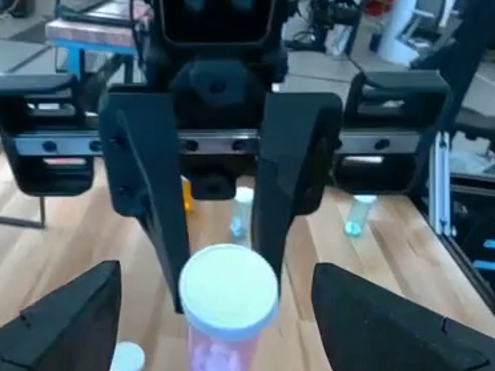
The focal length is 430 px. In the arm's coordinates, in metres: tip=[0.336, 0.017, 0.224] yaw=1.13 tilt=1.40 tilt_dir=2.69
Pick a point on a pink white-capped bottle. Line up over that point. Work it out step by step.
Pink white-capped bottle: at (229, 279)
Where the gripper would land: (226, 283)
Offset right in the picture ≈ 0.001 m
Offset up in the picture ≈ 0.002 m
Picture right, in the arm's axes = (cos(yaw), sin(yaw)) = (cos(1.13), sin(1.13)) = (0.427, 0.904)
Picture up, in the arm's axes = (-sin(yaw), cos(yaw)) = (-0.904, 0.427)
Move = offset right × picture right + offset up × picture up = 0.001 × (0.427, 0.904) + 0.002 × (-0.904, 0.427) = (-0.001, 0.002) m
Goal = tip + move = (0.336, 0.017) + (-0.001, 0.002) = (0.335, 0.019) m
Length of the move = √((-0.001)² + 0.002²) = 0.002 m
Already lined up (within 0.02 m)? 0.002 < 0.02, so yes
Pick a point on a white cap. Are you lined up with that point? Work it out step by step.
White cap: at (128, 355)
Where the gripper would land: (226, 283)
Offset right in the picture ≈ -0.036 m
Offset up in the picture ≈ 0.129 m (measured parallel to the ground, though from here the point appears below the landing spot)
Picture right, in the arm's axes = (cos(yaw), sin(yaw)) = (cos(1.13), sin(1.13)) = (0.427, 0.904)
Picture up, in the arm's axes = (-sin(yaw), cos(yaw)) = (-0.904, 0.427)
Move = offset right × picture right + offset up × picture up = -0.036 × (0.427, 0.904) + 0.129 × (-0.904, 0.427) = (-0.132, 0.023) m
Goal = tip + move = (0.336, 0.017) + (-0.132, 0.023) = (0.204, 0.040) m
Length of the move = √((-0.132)² + 0.023²) = 0.134 m
Lined up (within 0.02 m)? 0.134 ≥ 0.02, so no
